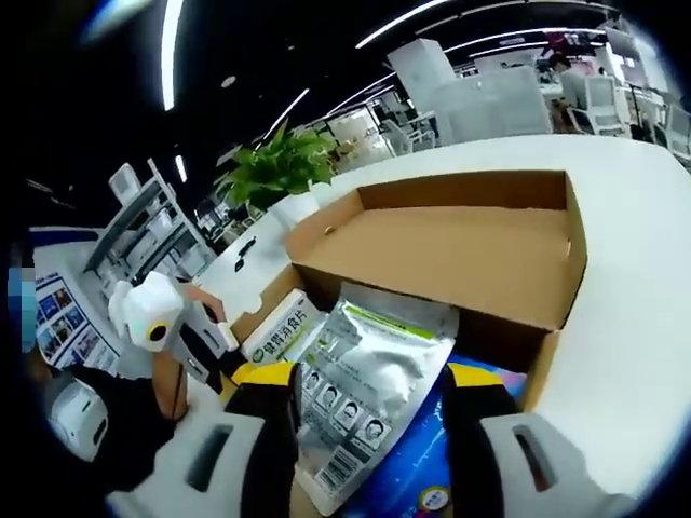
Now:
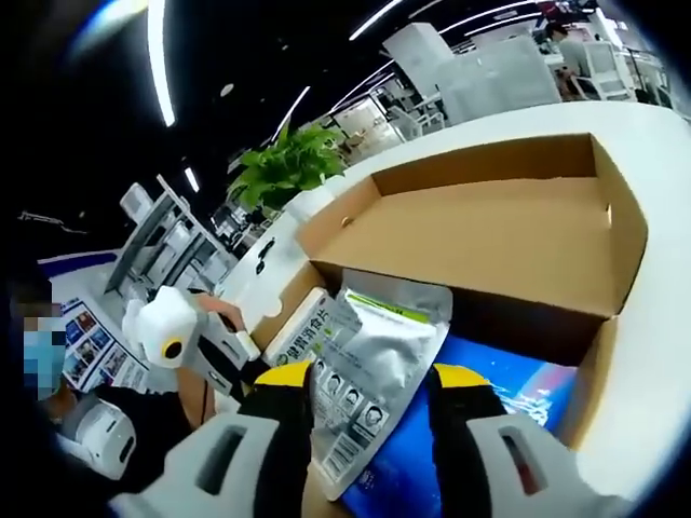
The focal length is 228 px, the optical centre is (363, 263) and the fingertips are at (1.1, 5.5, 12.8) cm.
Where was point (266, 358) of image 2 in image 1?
[243, 351]
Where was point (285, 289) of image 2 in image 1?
[266, 288]
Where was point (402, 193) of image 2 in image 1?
[384, 209]
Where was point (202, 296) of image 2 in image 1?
[188, 285]
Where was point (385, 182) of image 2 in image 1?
[369, 198]
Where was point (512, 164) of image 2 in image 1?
[490, 192]
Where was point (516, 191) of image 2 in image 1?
[492, 218]
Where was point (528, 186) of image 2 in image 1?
[503, 213]
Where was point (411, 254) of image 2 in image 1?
[388, 265]
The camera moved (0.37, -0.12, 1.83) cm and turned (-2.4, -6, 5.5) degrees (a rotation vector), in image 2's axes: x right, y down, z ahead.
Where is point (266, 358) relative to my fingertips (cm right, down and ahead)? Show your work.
Match in image 1: (243, 351)
Lens distortion: too large to triangulate
Depth ≈ 22.7 cm
Right of the camera ≈ -11.1 cm
Down from the camera ≈ 10.9 cm
Offset = (right, down, depth) − fingertips = (-11.1, 10.9, 22.7) − (1.1, 5.5, 12.8) = (-12.2, 5.4, 9.9) cm
Between the fingers? no
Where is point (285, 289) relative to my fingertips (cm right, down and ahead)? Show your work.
Match in image 1: (266, 288)
Lens distortion: too large to triangulate
Depth ≈ 26.1 cm
Right of the camera ≈ -9.3 cm
Down from the camera ≈ 3.1 cm
Offset = (right, down, depth) − fingertips = (-9.3, 3.1, 26.1) − (1.1, 5.5, 12.8) = (-10.4, -2.4, 13.3) cm
Between the fingers? no
